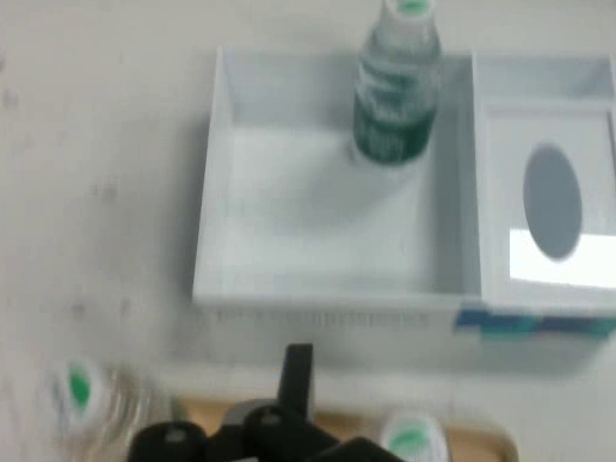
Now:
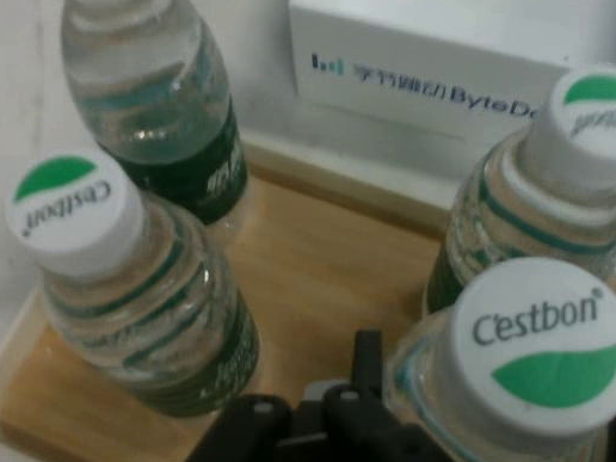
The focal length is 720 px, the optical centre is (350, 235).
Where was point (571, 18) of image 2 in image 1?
[399, 215]
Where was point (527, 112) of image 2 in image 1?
[381, 320]
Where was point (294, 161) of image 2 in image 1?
[221, 388]
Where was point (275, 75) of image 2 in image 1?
[189, 317]
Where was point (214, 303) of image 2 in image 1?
out of view
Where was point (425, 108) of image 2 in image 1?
[309, 324]
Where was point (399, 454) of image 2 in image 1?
on the gripper
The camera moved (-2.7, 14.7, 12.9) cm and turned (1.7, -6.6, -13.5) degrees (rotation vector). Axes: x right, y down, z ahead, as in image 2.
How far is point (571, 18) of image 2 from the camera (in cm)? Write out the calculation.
Match in image 1: (399, 215)
Lens distortion: small
With the camera's turn undone = (399, 215) rotated by (-1.7, 6.6, 13.5) degrees = (483, 258)
Shift in y = 258 - 18 = 240 px
Pixels from centre = 258 - 235 = 23 px
Depth = (focal length * move down - pixels from centre * move ahead) / shift = (720 * 14.7 - 23 * 12.9) / 240 = (10584 - 296.7) / 240 = 10287.3 / 240 = 42.9 cm
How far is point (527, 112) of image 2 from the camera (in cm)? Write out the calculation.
Match in image 1: (381, 320)
Lens distortion: small
With the camera's turn undone = (381, 320) rotated by (-1.7, 6.6, 13.5) degrees = (441, 357)
Shift in y = 357 - 112 = 245 px
Pixels from centre = 357 - 235 = 122 px
Depth = (focal length * move down - pixels from centre * move ahead) / shift = (720 * 14.7 - 122 * 12.9) / 245 = (10584 - 1573.8) / 245 = 9010.2 / 245 = 36.8 cm
